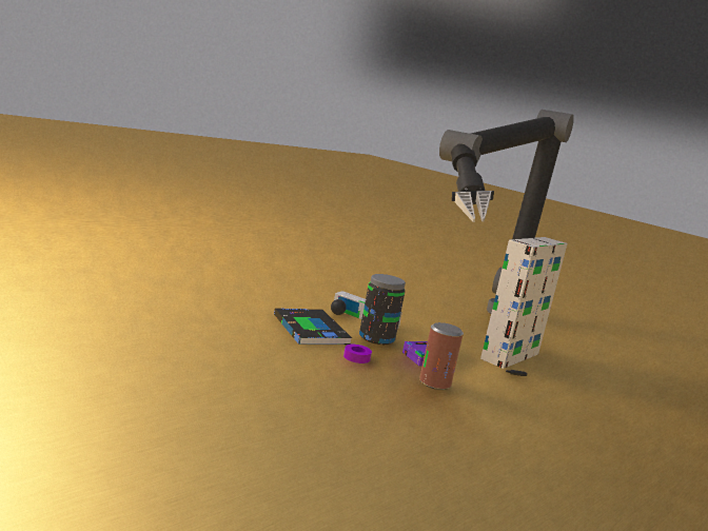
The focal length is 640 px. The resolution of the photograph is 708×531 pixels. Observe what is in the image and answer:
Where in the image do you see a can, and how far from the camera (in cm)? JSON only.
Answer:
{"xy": [440, 356], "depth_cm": 125.4}

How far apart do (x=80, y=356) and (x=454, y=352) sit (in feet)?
2.287

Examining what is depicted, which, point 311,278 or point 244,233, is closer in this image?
point 311,278

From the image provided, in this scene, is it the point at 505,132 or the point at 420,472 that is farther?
the point at 505,132

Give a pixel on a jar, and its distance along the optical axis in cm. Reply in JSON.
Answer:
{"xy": [382, 309], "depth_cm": 143.8}

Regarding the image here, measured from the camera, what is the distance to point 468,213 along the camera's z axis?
1.449 meters

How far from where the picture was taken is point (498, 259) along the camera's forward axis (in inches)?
106.47

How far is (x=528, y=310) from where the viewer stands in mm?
1463

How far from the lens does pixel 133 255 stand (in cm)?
181.1

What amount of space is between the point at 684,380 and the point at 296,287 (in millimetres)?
1036

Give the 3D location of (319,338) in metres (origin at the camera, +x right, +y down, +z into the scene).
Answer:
(-0.075, 0.161, 1.398)

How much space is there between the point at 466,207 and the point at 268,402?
655 millimetres

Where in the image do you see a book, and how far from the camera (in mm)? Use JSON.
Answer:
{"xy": [312, 327], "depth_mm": 1452}

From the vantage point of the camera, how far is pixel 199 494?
821mm

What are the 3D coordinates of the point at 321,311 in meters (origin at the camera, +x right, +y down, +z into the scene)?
(-0.079, 0.113, 1.573)

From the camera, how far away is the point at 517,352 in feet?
4.885

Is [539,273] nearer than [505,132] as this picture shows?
Yes

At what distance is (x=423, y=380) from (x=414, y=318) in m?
0.427

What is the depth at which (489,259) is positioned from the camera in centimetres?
266.8

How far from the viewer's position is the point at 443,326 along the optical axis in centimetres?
128.0
